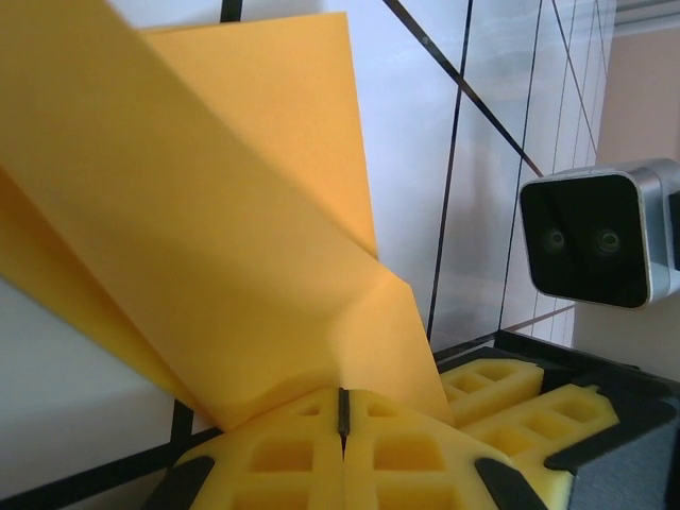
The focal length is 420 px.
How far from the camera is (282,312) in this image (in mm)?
77

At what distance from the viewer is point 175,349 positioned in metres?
0.065

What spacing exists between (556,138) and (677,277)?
217 mm

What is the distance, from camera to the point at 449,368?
14.0 centimetres

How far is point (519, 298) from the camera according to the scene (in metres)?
0.264

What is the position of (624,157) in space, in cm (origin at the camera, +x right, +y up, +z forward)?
(40.7, 14.2, 59.2)

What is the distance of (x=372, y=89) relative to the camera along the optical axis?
0.103 meters

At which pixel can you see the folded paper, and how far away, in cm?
(213, 234), 6.5 cm

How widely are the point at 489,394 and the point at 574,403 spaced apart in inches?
0.84

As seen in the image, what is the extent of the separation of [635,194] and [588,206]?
0.56 inches

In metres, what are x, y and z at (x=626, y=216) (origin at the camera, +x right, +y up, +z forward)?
(0.083, 0.012, 0.120)

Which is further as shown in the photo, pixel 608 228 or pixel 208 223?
pixel 608 228

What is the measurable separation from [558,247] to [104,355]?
0.137 meters

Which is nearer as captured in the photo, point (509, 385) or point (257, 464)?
point (257, 464)

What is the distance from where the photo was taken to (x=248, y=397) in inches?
2.97

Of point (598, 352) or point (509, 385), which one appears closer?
point (509, 385)

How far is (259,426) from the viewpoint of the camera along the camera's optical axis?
74 mm

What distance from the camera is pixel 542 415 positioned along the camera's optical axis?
10.4cm
